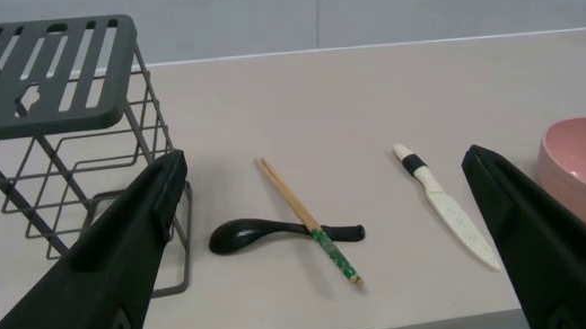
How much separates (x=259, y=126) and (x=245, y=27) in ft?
0.91

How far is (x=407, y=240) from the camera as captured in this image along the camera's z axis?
387 millimetres

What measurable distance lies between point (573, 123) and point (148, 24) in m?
0.70

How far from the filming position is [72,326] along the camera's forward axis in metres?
0.07

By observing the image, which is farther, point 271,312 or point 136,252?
point 271,312

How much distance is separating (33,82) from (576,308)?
0.32m

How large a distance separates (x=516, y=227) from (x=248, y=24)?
724 mm

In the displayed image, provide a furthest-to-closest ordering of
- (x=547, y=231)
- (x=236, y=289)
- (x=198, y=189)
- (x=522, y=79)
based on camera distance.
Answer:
(x=522, y=79) → (x=198, y=189) → (x=236, y=289) → (x=547, y=231)

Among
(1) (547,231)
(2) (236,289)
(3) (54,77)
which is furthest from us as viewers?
(2) (236,289)

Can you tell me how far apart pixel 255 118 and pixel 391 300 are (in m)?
0.35

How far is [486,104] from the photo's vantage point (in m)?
0.60

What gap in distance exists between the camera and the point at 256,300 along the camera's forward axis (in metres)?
0.34

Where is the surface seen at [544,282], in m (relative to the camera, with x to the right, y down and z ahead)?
(0.060, 0.028, 0.085)

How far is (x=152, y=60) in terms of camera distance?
763 millimetres

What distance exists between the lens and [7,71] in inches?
10.72

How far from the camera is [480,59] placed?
28.87 inches

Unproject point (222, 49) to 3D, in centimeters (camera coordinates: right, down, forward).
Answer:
(-14.1, -23.3, 76.8)

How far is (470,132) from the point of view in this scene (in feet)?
1.76

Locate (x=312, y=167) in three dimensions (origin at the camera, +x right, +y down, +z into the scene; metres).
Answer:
(0.026, 0.005, 0.489)

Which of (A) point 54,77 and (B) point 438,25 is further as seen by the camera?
(B) point 438,25

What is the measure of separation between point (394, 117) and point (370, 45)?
289 mm

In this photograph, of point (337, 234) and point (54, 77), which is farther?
point (337, 234)

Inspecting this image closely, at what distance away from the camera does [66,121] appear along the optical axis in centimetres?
23.6
